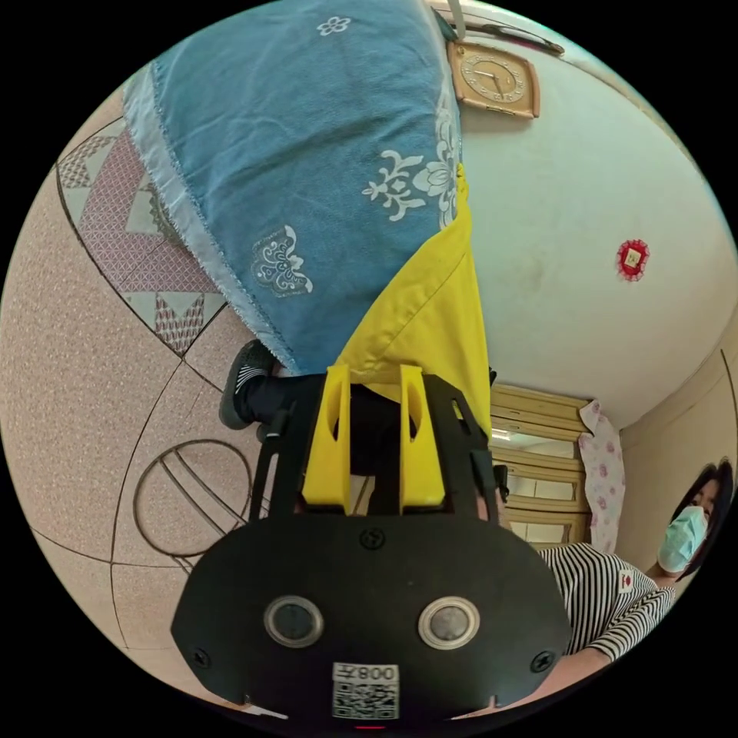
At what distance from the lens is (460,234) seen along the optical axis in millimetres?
165

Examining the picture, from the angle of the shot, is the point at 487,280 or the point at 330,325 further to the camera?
the point at 487,280

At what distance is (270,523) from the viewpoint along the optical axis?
4.9cm

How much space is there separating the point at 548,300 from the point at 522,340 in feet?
1.46

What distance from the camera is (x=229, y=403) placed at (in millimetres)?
513

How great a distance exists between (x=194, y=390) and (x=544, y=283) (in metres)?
1.87

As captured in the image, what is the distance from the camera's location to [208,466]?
0.55 meters

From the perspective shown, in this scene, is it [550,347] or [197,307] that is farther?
[550,347]

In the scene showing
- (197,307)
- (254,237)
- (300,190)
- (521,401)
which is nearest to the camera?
(300,190)

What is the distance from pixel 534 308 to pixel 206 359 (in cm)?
187.8

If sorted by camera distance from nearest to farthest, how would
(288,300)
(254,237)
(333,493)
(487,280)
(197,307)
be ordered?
(333,493) < (254,237) < (288,300) < (197,307) < (487,280)

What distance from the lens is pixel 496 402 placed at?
2.00 meters

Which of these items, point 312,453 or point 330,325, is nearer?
point 312,453

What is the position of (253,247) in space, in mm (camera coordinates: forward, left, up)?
(232, 159, 172)

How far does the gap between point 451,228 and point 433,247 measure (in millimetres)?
35

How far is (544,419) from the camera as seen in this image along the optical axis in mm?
1677

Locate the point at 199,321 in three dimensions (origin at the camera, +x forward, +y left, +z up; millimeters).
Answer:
(464, 470, 149)

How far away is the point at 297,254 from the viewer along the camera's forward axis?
231 mm

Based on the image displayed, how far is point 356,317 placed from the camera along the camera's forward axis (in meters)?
0.31

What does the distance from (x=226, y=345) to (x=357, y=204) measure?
0.59 metres

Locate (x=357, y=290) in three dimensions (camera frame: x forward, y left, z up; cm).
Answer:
(26.7, 1.9, 11.1)

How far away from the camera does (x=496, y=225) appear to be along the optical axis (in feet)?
3.06

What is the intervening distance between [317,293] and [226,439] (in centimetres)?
62.5
